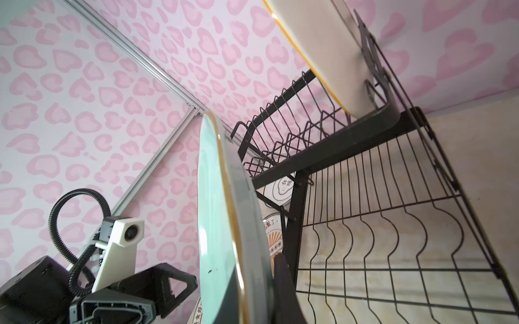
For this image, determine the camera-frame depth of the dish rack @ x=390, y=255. 10.9 inches
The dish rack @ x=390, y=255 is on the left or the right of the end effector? Right
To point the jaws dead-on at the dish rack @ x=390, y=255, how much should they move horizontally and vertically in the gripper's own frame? Right 8.1 inches and down 6.1 inches
